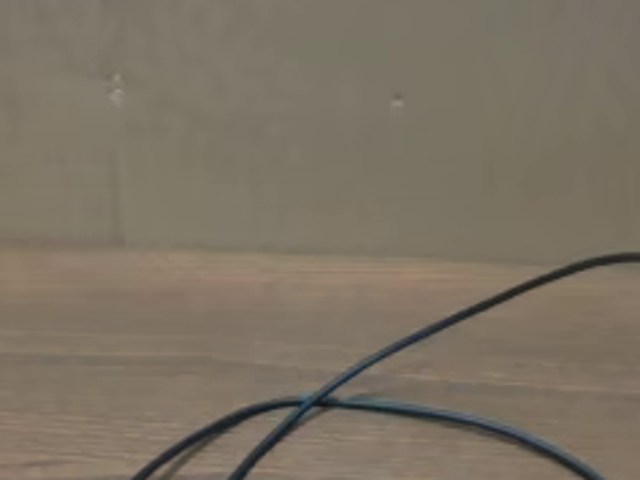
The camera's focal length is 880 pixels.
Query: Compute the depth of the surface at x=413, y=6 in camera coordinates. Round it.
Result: Approximately 58 centimeters
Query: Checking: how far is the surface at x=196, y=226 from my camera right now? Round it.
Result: Approximately 64 centimeters
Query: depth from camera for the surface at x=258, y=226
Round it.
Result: Approximately 64 centimeters
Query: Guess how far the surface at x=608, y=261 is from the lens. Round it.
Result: Approximately 63 centimeters
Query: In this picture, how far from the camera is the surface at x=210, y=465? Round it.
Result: Approximately 41 centimeters
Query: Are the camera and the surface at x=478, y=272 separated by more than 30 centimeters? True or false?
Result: True
